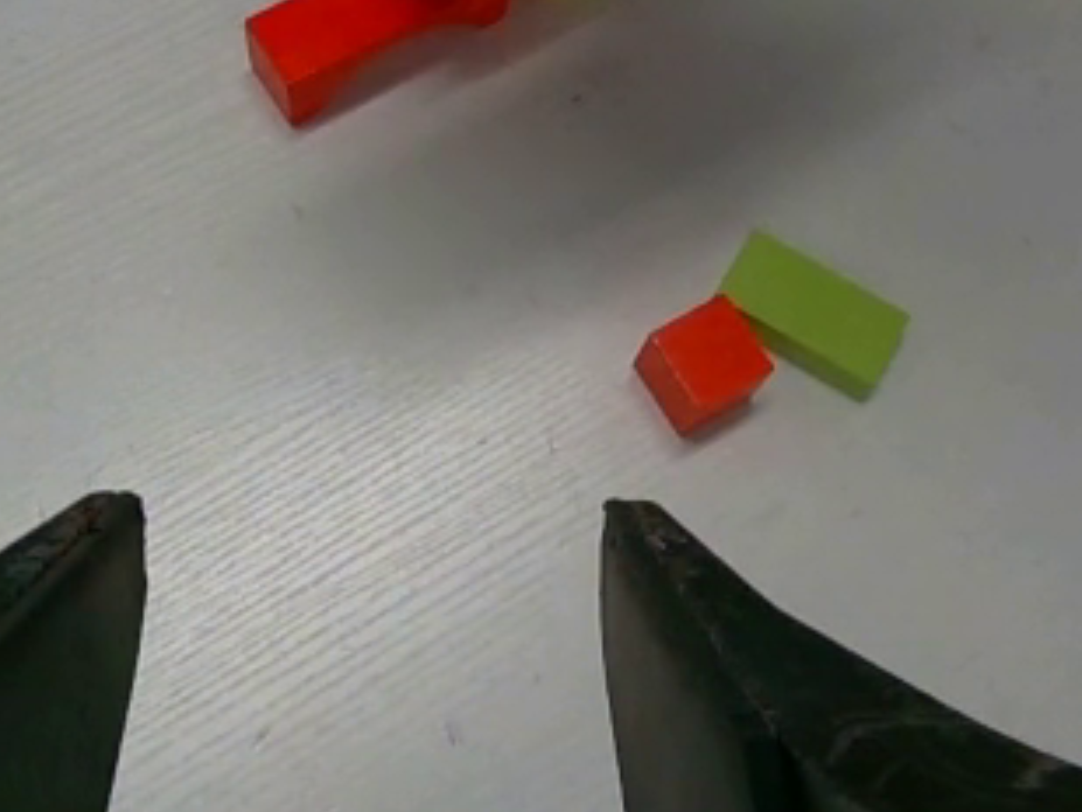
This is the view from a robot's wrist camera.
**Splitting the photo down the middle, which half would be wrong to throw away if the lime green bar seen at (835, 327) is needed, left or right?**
Right.

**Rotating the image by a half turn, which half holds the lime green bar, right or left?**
Left.

